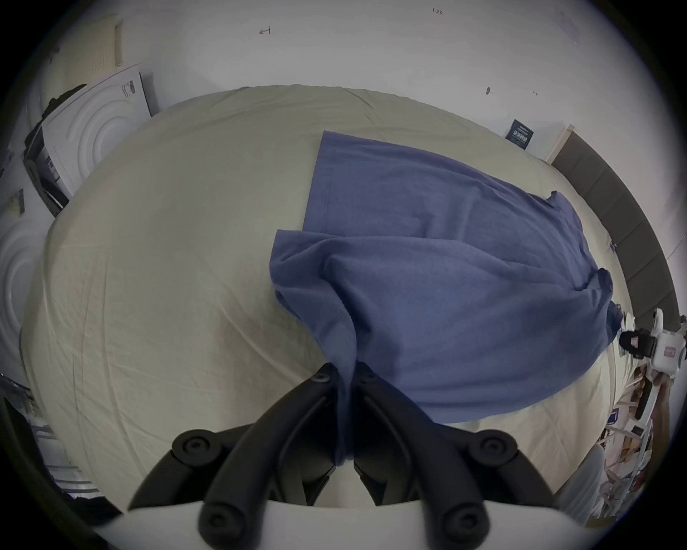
**Question:** Between the spot at pixel (214, 288) and the spot at pixel (404, 106), what's the distance?
A. 116.0 cm B. 208.6 cm C. 64.5 cm
**Answer:** C.

**Question:** distance camera the spot at pixel (234, 375)
A. 22.7 cm B. 11.2 cm C. 16.0 cm
**Answer:** B.

**Question:** Need to know how much deeper the spot at pixel (404, 106) is than the spot at pixel (389, 293).
A. 27.2 cm B. 13.6 cm
**Answer:** A.

